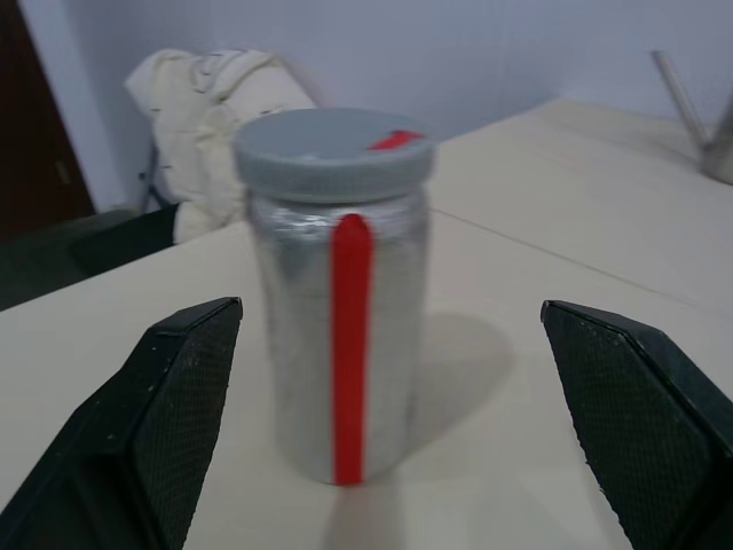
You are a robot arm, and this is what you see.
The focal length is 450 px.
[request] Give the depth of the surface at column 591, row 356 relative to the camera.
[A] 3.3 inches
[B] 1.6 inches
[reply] A
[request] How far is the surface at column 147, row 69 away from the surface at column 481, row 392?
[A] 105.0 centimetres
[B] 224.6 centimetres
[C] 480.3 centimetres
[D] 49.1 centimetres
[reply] A
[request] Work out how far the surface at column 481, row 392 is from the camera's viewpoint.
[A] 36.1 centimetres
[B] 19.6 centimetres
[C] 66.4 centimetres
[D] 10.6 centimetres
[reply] B
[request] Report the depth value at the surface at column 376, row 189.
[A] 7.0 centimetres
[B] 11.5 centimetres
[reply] B
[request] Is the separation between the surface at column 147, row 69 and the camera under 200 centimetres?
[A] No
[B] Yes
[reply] B
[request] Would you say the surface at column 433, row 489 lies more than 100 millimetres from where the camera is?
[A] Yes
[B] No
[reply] A
